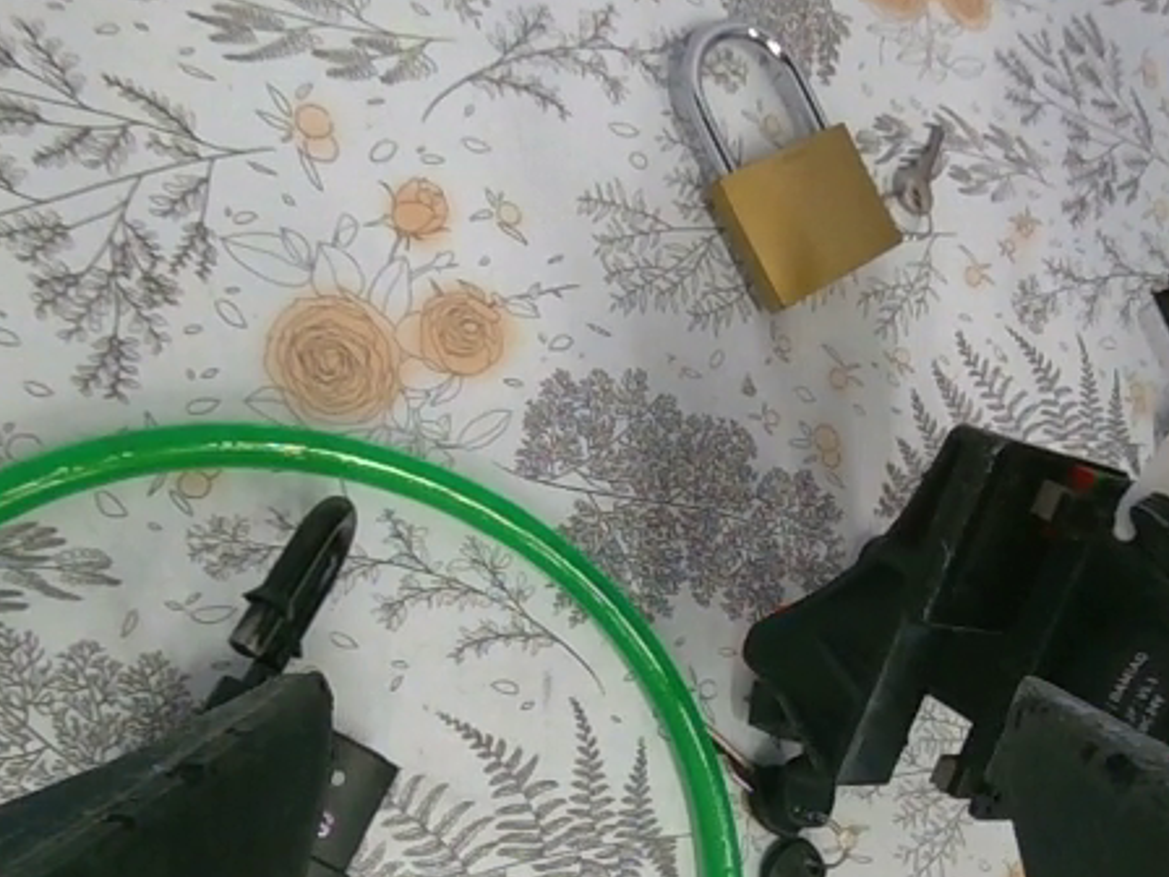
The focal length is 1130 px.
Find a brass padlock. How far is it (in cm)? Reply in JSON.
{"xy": [797, 204], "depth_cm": 39.8}
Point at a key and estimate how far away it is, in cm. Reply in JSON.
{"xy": [797, 870], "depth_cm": 38.8}
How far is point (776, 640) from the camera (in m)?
0.35
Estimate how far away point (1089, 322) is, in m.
0.50
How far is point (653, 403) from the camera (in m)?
0.38
